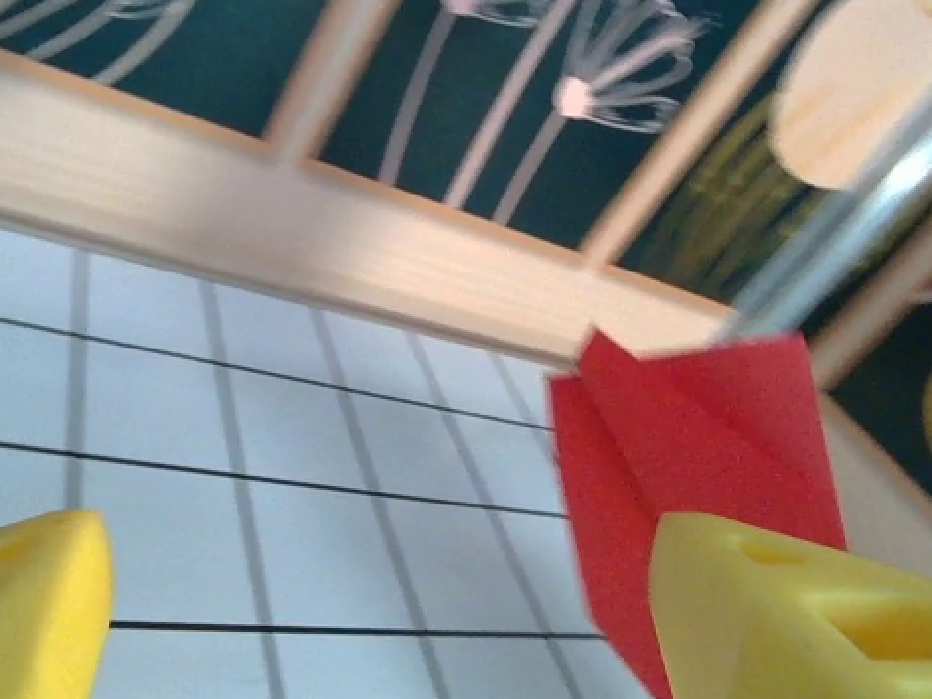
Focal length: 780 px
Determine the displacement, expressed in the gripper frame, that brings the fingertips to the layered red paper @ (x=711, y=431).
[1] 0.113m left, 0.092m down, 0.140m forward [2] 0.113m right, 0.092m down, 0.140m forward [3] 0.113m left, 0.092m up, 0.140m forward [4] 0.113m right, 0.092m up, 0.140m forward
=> 2
